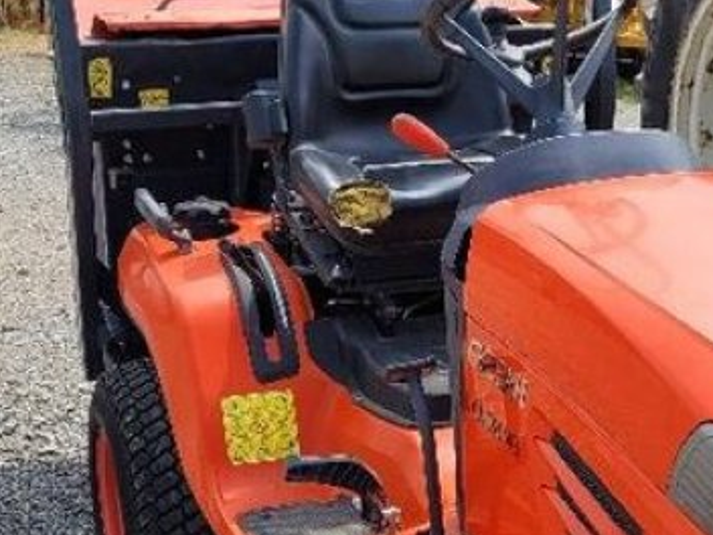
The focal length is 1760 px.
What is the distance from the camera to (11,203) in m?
7.44

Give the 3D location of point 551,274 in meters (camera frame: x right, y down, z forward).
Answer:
(0.22, 0.01, 1.99)

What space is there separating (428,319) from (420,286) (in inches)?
2.9

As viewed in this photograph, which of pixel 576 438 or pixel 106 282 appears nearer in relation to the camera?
pixel 576 438

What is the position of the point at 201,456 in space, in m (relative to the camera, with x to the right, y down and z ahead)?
(-0.25, 0.31, 2.90)

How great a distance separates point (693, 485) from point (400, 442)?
1048mm

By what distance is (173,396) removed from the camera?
302 centimetres

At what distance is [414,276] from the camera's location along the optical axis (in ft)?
9.54

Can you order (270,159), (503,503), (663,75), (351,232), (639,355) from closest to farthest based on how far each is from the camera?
(639,355) → (503,503) → (351,232) → (270,159) → (663,75)

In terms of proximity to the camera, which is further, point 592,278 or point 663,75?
point 663,75

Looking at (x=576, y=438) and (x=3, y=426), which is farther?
(x=3, y=426)

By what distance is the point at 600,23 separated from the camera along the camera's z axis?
9.29ft

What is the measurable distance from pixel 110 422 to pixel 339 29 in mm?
823

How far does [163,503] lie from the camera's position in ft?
10.0

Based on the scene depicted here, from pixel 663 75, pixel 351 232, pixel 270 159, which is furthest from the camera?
pixel 663 75

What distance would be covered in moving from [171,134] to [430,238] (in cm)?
98

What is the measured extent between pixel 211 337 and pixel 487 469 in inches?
34.3

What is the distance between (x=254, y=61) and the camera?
3.67 m

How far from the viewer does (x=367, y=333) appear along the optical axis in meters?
3.00

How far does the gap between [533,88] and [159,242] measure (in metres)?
1.14

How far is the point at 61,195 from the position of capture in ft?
25.0

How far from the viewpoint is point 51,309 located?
18.7ft

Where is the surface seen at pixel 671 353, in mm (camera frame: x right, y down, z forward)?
(320, 87, 1775)
